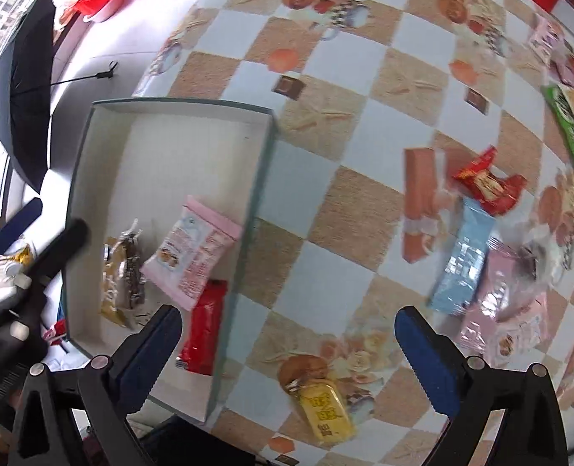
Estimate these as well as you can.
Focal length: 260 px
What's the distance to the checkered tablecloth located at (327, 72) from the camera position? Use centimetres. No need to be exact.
Roughly 19 cm.
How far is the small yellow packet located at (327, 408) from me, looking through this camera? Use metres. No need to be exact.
Roughly 0.19 m.
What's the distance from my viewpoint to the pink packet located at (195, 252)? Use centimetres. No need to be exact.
Roughly 19 cm.
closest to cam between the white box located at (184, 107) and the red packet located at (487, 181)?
The red packet.
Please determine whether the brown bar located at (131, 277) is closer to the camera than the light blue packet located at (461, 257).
No.
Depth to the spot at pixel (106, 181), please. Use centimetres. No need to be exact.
Roughly 23 cm.
